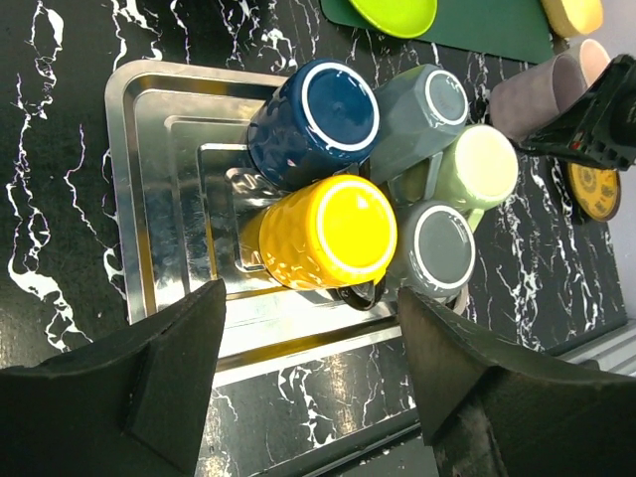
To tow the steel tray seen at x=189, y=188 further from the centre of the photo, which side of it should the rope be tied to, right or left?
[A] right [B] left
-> B
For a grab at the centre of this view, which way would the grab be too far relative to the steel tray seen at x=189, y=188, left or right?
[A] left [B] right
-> B
